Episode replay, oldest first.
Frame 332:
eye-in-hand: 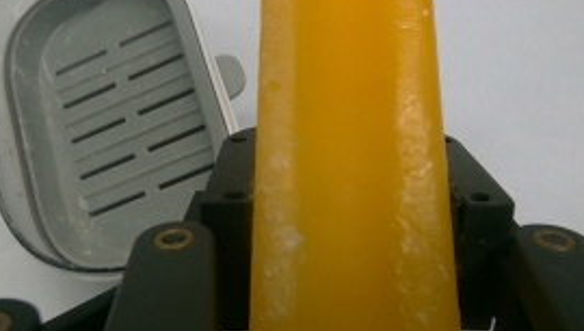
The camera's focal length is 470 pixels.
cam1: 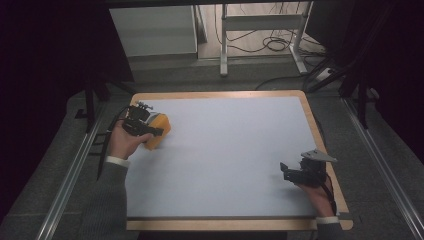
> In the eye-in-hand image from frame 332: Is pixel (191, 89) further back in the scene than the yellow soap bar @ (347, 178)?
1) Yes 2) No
1
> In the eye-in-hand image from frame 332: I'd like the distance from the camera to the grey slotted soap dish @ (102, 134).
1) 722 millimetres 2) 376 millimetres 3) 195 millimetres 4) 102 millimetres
3
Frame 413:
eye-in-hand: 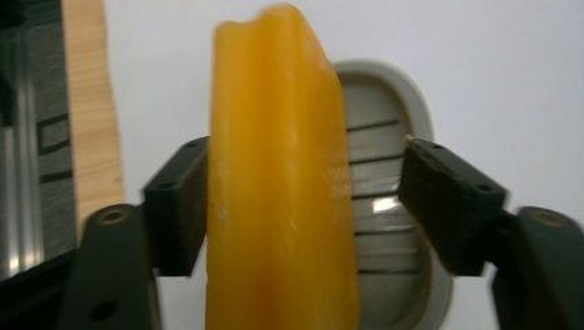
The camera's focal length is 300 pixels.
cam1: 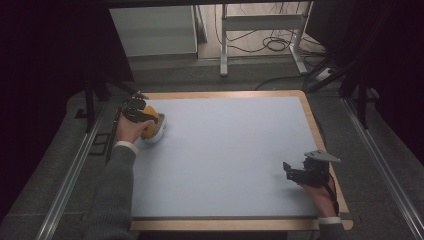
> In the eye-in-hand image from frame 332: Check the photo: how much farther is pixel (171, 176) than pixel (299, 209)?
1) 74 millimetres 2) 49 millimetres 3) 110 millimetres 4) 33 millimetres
3
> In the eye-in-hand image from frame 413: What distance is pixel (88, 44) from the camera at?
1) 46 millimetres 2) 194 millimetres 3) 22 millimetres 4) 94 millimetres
2
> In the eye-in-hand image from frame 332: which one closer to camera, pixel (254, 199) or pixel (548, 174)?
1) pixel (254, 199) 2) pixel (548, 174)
1
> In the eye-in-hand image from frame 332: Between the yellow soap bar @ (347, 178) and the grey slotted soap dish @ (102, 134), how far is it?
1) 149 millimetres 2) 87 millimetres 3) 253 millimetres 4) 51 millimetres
1
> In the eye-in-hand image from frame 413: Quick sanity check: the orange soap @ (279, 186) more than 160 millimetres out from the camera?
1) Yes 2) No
2
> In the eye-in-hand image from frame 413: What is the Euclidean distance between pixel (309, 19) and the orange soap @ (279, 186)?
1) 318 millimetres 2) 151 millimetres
2
